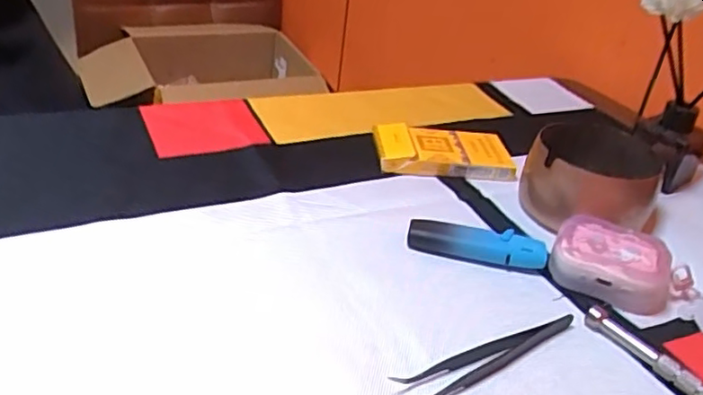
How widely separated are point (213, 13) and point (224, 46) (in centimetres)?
17.3

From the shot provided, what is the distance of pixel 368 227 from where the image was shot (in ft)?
1.33

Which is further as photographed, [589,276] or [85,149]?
[85,149]

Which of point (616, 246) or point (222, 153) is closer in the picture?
point (616, 246)

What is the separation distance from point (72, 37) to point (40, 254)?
96.4cm

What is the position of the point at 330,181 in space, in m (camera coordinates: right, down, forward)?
(-0.015, -0.011, 0.451)

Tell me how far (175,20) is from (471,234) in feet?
3.36

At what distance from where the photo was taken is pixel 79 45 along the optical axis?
122.3 centimetres

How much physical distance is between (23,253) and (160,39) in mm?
923

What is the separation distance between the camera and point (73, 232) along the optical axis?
37.5 cm

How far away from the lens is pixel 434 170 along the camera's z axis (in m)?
0.47

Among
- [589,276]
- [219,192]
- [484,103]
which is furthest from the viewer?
[484,103]

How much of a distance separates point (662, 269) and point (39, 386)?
1.223ft

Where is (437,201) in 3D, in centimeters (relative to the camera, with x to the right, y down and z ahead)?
(5.9, 0.3, 44.5)

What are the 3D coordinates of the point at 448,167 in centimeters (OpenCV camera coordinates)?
(7.1, -2.2, 47.3)

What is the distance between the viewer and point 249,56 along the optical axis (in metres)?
1.22

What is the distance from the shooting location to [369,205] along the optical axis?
434 millimetres

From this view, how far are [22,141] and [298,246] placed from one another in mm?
219

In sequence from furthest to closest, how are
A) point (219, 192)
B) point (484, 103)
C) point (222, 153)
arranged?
point (484, 103), point (222, 153), point (219, 192)

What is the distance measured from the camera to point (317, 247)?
0.39m

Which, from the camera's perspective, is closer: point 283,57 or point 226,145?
point 226,145

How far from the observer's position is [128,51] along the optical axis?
3.745 ft

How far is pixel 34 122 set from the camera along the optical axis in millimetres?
476
